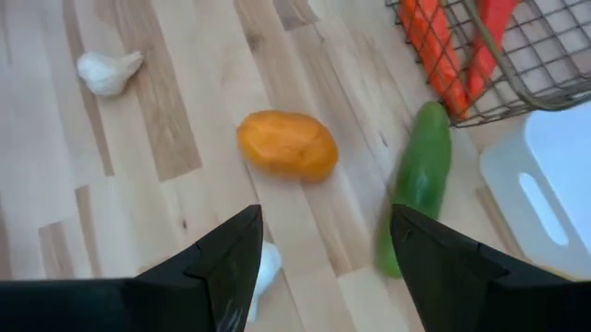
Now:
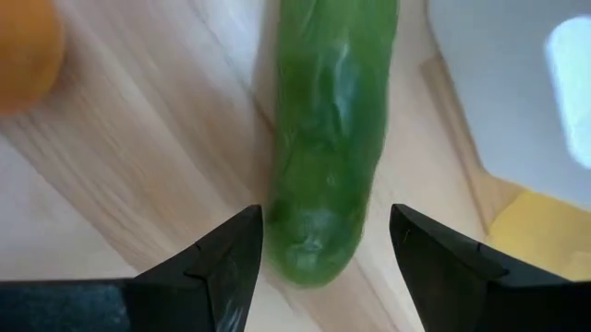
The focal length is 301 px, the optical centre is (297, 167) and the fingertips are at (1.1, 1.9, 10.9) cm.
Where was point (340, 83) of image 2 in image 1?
[419, 183]
